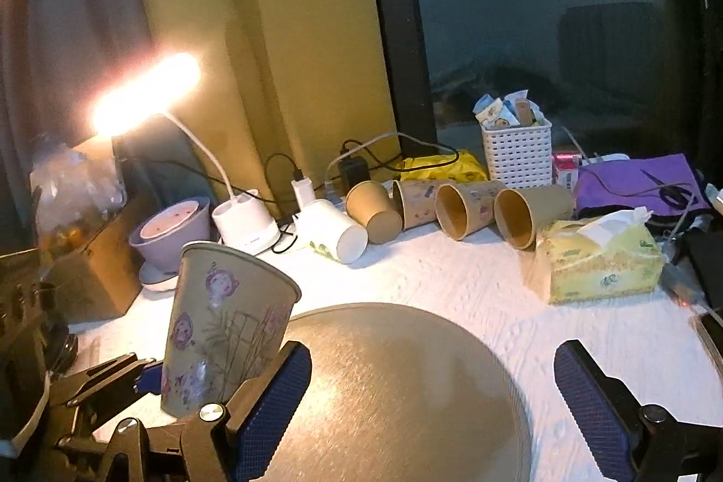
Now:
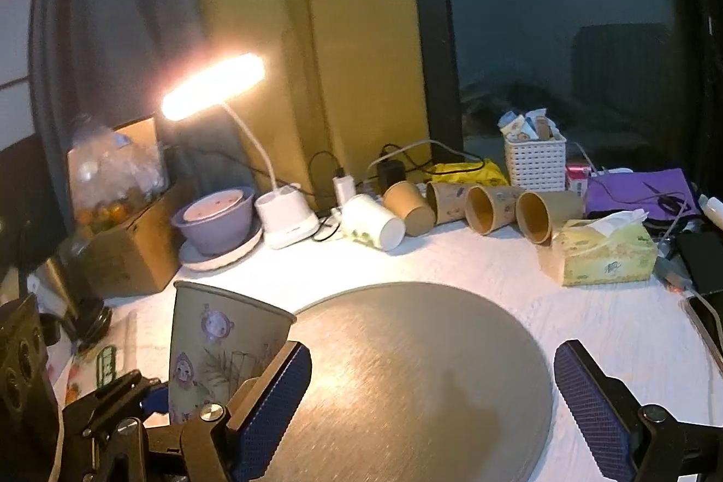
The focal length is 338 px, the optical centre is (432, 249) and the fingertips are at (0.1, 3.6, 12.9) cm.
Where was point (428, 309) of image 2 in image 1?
[393, 334]
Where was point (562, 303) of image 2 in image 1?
[549, 326]
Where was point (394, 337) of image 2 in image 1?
[359, 365]
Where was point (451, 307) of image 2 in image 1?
[418, 332]
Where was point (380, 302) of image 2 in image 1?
[340, 326]
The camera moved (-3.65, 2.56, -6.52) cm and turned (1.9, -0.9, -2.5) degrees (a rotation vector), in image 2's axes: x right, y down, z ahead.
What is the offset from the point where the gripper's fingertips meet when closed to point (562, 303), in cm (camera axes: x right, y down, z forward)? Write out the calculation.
Same point in image 1: (549, 326)
Lens distortion: small
Without the rotation = (549, 326) rotated by (-1.9, 0.9, 2.5) degrees = (552, 344)
Parallax in y = 344 − 303 = 41 px
Pixels from centre = 344 − 249 = 95 px
Depth = (focal length × move down − pixels from centre × move ahead) ÷ parallax = (338 × 2.56 − 95 × (-6.52)) ÷ 41 = (865.28 − (-619.4)) ÷ 41 = 1484.68 ÷ 41 = 36.2 cm
Right of the camera ≈ 14.8 cm
Down from the camera ≈ 6.1 cm
Offset = (right, down, depth) − fingertips = (14.8, 6.1, 36.2) − (0.1, 3.6, 12.9) = (14.7, 2.5, 23.3) cm
Between the fingers? no
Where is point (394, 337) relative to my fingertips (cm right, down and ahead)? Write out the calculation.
Same point in image 1: (359, 365)
Lens distortion: too large to triangulate
Estimated depth ≈ 33.8 cm
Right of the camera ≈ -3.9 cm
Down from the camera ≈ 9.0 cm
Offset = (right, down, depth) − fingertips = (-3.9, 9.0, 33.8) − (0.1, 3.6, 12.9) = (-4.0, 5.4, 20.9) cm
Between the fingers? no
